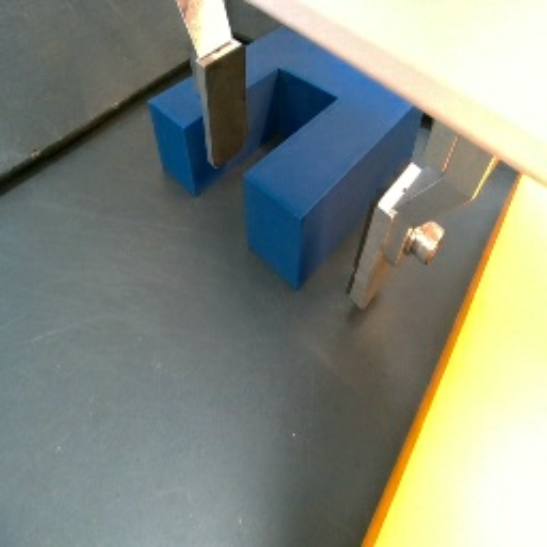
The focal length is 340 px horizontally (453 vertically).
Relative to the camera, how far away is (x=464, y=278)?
143 mm

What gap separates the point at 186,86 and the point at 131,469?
0.443ft

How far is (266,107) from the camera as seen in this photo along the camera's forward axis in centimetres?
18.7

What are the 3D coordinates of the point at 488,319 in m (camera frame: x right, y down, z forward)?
(0.059, 0.009, 0.088)

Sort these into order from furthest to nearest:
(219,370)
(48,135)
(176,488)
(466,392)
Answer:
(48,135)
(219,370)
(176,488)
(466,392)

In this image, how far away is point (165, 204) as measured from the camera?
0.172m

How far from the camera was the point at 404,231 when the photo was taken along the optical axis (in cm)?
11.6

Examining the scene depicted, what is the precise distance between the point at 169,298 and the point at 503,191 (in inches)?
6.75

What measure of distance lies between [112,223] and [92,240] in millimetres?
11

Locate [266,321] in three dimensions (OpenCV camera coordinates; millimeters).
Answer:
(0, 14, 134)

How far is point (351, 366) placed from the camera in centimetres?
12.3

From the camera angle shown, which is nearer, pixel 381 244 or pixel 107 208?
pixel 381 244

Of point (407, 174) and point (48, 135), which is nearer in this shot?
point (407, 174)

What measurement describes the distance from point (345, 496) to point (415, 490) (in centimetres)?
3.9

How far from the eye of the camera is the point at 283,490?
102mm

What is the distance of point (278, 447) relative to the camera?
10.9 cm

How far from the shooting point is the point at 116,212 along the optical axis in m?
0.169

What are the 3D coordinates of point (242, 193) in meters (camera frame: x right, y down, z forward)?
(-0.013, -0.032, 0.175)

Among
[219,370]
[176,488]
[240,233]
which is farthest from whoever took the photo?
[240,233]

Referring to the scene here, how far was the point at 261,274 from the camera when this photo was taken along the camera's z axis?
146 mm

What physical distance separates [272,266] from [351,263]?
35 mm

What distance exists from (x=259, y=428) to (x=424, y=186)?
79mm

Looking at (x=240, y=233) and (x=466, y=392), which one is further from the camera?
(x=240, y=233)
